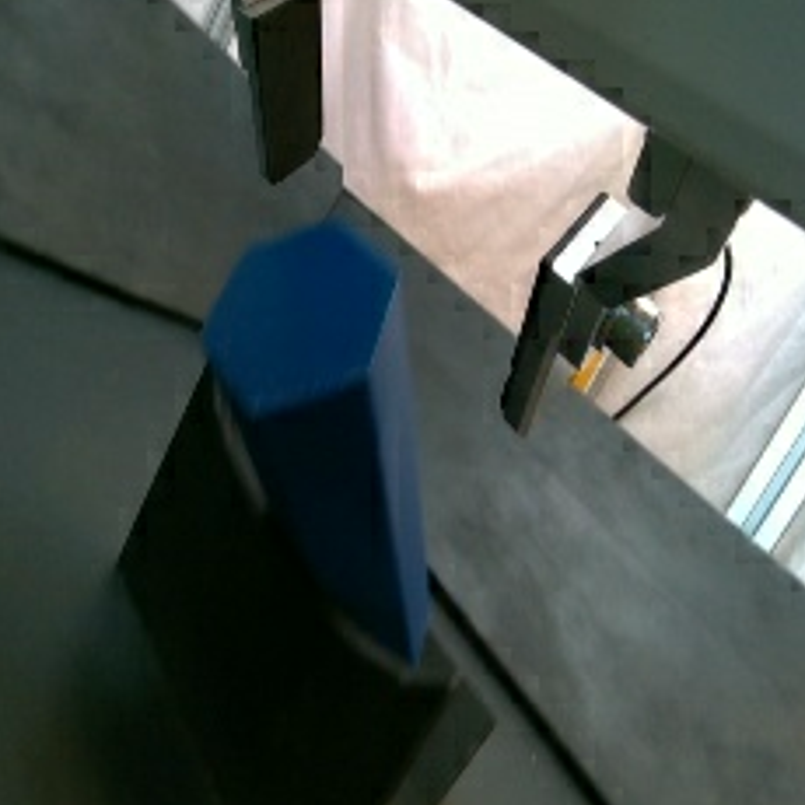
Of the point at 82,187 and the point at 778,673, the point at 82,187 is lower.
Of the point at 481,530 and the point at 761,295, the point at 761,295 is higher.
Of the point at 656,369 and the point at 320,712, the point at 320,712 is lower.
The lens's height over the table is 0.133m.
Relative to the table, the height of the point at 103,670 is 0.000m.
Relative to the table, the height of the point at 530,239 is 0.222m.
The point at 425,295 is 0.122m above the table.
